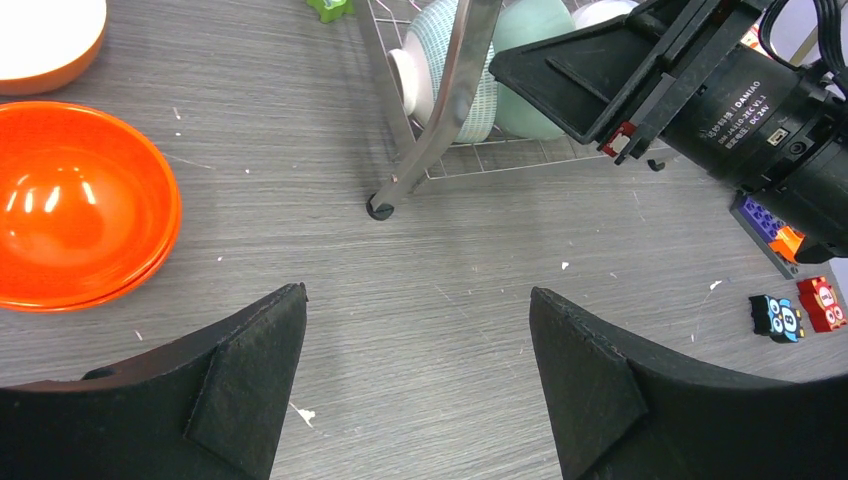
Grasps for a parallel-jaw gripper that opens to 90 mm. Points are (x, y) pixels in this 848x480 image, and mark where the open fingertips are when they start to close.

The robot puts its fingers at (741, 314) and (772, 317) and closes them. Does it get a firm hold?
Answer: No

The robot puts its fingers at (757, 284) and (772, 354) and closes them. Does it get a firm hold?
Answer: Yes

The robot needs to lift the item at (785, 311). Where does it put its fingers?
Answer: [[763, 285], [772, 353]]

